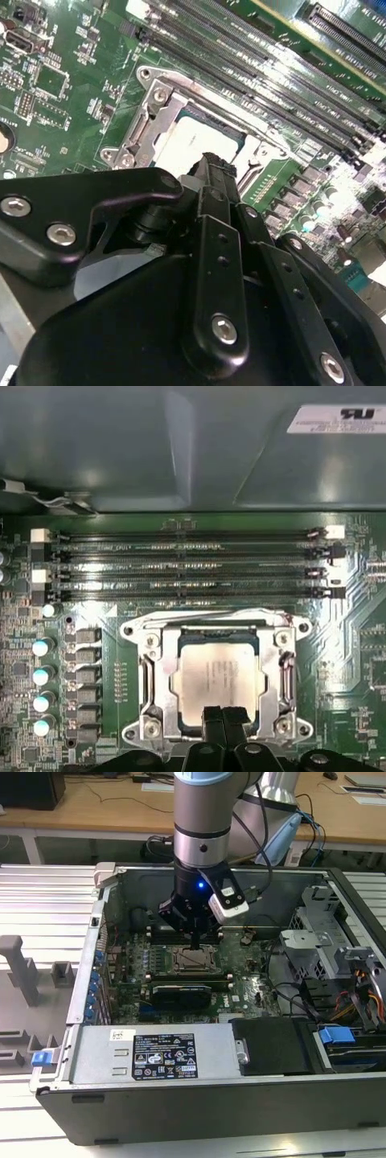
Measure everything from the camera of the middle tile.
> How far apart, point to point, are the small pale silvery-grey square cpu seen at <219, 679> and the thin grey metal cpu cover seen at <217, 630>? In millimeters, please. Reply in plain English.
The estimated distance from the thin grey metal cpu cover seen at <217, 630> to the small pale silvery-grey square cpu seen at <219, 679> is 25 millimetres.
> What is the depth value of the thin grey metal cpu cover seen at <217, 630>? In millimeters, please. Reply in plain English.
The distance from the camera to the thin grey metal cpu cover seen at <217, 630> comes out to 199 millimetres.
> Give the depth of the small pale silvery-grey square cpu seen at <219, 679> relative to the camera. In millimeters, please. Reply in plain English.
In this image, the depth of the small pale silvery-grey square cpu seen at <219, 679> is roughly 195 millimetres.
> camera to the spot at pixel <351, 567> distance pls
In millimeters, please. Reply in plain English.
The distance from the camera to the spot at pixel <351, 567> comes out to 205 millimetres.
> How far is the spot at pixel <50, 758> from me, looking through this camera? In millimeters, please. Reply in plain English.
The spot at pixel <50, 758> has a depth from the camera of 202 millimetres.
